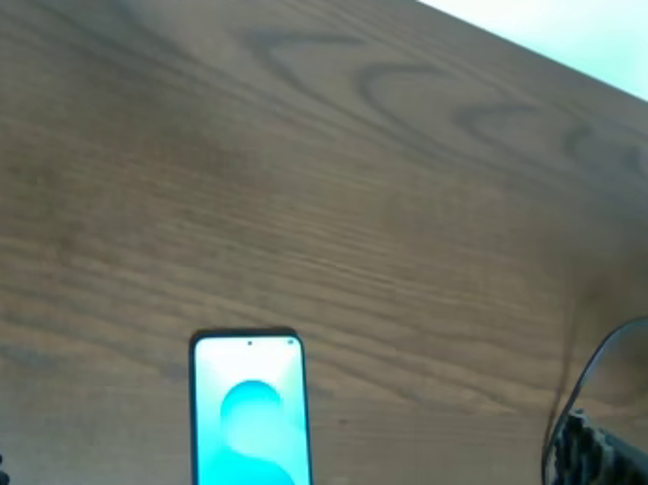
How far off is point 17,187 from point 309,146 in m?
0.20

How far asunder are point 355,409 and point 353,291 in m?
0.08

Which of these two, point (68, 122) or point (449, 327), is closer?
point (68, 122)

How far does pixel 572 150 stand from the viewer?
1.986 feet

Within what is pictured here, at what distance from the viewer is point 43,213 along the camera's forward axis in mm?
340

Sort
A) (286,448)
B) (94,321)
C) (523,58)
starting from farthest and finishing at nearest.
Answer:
1. (523,58)
2. (286,448)
3. (94,321)

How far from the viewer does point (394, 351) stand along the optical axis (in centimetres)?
44.1

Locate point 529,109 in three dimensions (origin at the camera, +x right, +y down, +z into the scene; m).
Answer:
(0.193, -0.126, 0.588)

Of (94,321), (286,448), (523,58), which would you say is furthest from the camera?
(523,58)

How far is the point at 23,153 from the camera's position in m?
0.34

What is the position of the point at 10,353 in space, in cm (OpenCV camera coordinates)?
(-16.9, 6.0, 31.4)

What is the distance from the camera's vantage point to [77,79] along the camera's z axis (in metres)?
0.37

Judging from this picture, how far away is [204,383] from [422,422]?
0.553 ft

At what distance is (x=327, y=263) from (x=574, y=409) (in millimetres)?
255

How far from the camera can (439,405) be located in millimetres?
449

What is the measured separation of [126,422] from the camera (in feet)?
1.10

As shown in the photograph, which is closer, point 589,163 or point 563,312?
point 563,312

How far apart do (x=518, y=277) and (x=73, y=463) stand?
14.71 inches

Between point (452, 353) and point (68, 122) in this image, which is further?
point (452, 353)

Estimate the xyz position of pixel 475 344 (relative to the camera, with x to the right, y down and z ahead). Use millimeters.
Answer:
(117, 79, 481)

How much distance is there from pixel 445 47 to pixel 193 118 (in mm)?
260

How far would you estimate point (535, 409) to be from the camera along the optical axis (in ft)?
1.62

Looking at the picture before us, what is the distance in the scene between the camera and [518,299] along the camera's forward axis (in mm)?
517
